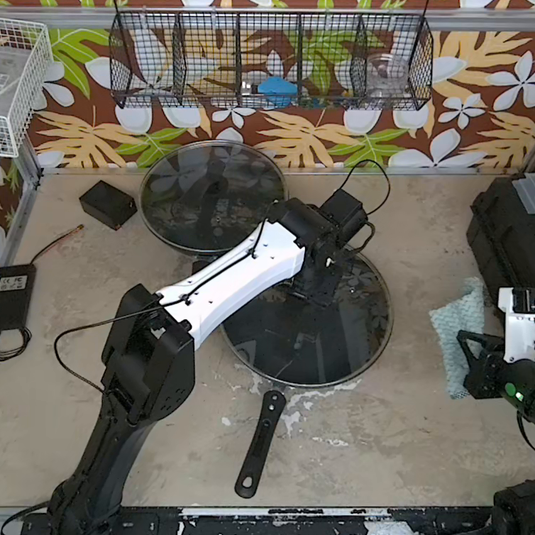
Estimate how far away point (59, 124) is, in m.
1.165
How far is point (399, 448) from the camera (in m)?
0.845
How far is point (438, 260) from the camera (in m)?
1.084
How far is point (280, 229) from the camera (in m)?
0.624
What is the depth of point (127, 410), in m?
0.568
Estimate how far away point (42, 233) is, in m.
1.127
